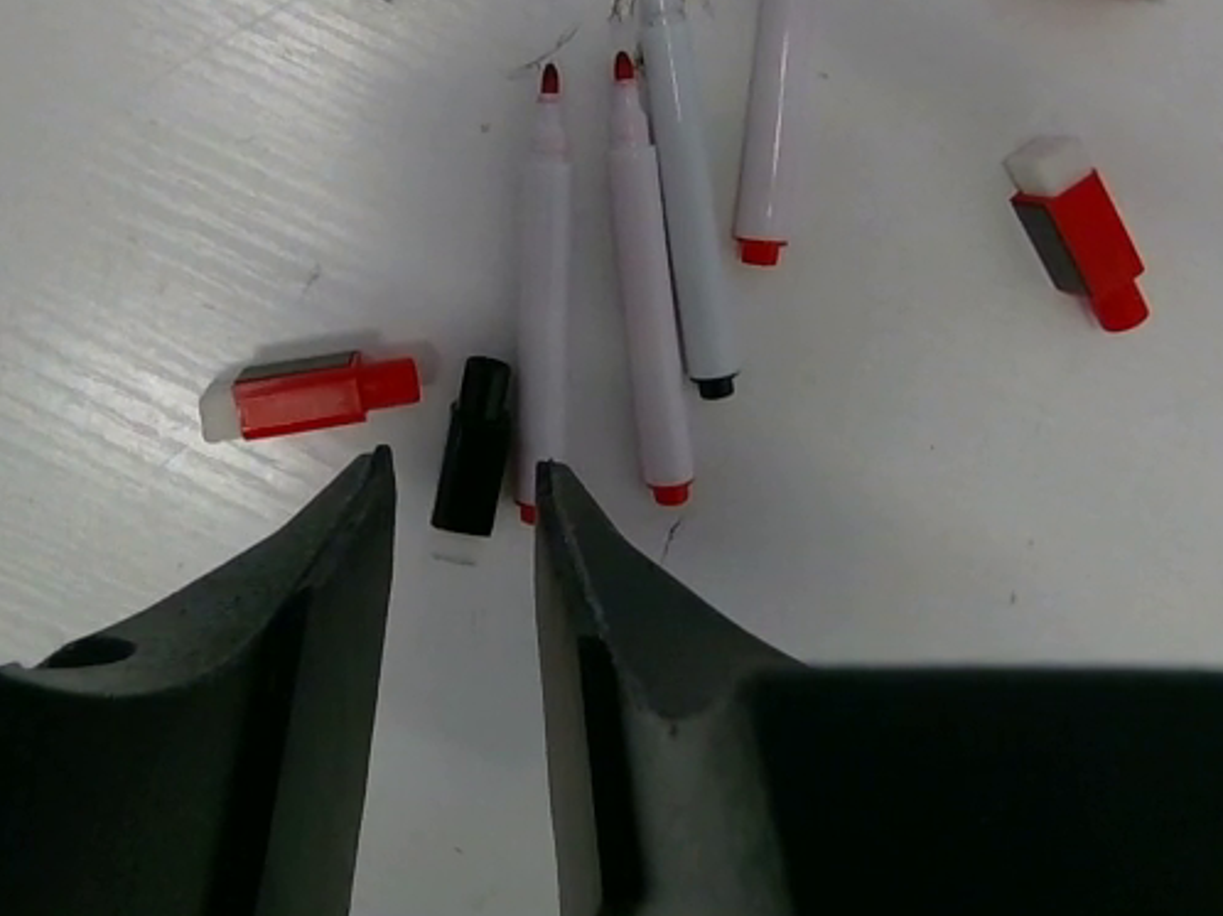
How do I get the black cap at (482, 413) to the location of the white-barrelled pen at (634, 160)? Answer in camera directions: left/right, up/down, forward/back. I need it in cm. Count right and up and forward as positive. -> [2.8, 4.7, -0.7]
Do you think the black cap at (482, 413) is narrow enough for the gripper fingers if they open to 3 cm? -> yes
